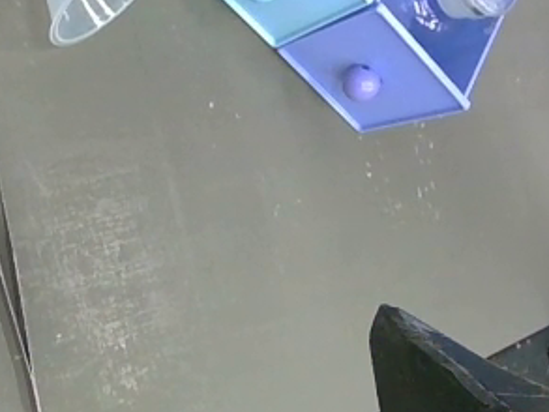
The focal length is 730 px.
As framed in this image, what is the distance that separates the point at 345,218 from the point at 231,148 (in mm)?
84

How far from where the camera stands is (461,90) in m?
0.386

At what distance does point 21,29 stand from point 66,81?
3.1 centimetres

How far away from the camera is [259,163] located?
39.7cm

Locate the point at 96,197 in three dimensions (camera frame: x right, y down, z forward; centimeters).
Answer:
(-8.4, -0.4, 33.9)

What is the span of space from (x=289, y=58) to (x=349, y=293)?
0.136 meters

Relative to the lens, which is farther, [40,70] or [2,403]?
[40,70]

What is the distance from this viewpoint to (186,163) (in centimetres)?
36.9

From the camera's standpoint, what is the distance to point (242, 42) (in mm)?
397

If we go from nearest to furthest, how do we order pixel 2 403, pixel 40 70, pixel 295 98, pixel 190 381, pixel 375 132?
pixel 2 403 → pixel 40 70 → pixel 190 381 → pixel 295 98 → pixel 375 132

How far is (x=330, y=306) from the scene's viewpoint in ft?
1.365

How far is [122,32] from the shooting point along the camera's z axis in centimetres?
35.5

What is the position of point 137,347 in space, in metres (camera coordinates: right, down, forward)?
(-0.066, 0.068, 0.344)

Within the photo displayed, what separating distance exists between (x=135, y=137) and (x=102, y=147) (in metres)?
0.019

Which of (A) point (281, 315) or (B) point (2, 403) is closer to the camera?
(B) point (2, 403)

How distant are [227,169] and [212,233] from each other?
0.035 meters

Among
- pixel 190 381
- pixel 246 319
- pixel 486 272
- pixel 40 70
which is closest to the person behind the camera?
pixel 40 70

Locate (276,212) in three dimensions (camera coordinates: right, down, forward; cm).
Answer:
(0.0, 0.4, 40.0)

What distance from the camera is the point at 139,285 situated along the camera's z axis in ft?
1.140

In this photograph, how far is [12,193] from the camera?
0.314 m

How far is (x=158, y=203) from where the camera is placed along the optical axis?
35.8 centimetres

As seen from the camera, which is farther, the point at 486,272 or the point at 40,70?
the point at 486,272

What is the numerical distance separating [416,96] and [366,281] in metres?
0.111
